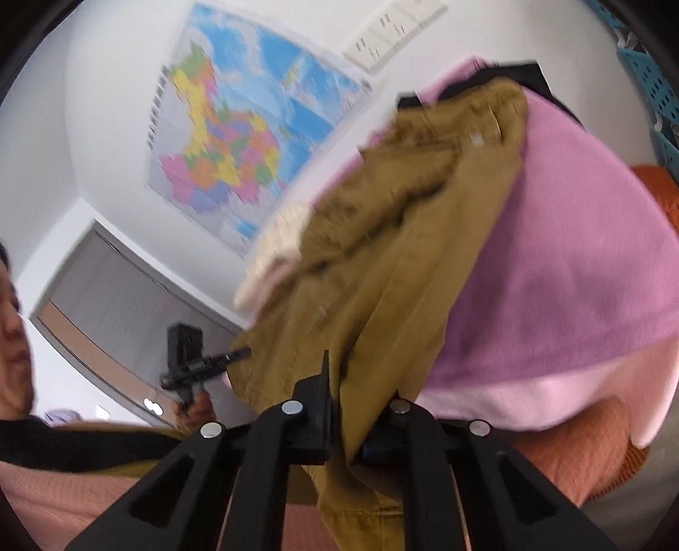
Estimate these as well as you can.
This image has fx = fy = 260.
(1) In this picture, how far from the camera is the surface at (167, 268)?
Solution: Approx. 1.580 metres.
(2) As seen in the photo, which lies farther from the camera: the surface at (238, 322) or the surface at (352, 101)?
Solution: The surface at (238, 322).
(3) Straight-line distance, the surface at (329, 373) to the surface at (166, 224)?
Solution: Approx. 1.467 metres.
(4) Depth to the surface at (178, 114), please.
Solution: Approx. 0.597 metres.
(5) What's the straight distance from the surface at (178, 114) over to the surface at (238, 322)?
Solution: Approx. 1.469 metres.
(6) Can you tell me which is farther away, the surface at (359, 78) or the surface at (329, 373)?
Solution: The surface at (359, 78).
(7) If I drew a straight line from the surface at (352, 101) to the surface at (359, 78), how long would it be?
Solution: Approx. 0.067 metres.
